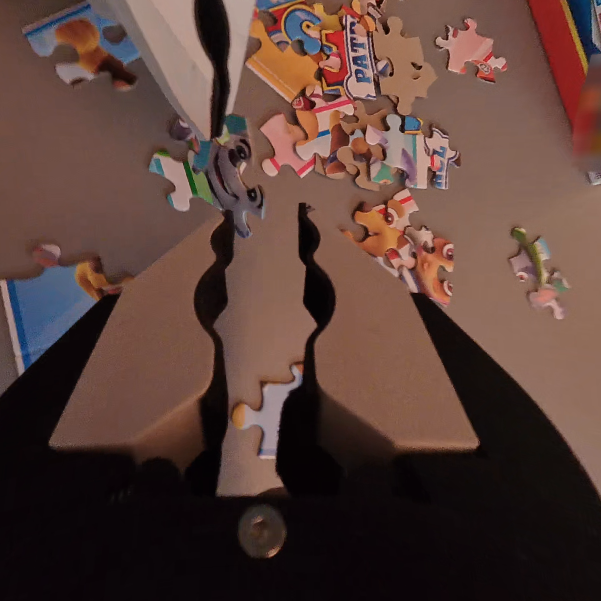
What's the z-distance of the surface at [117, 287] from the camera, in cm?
17.2 centimeters.
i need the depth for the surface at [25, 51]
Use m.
0.158 meters.
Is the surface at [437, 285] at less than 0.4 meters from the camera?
Yep.
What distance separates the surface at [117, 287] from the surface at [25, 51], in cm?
11.4 centimeters.
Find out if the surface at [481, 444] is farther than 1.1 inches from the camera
Yep.
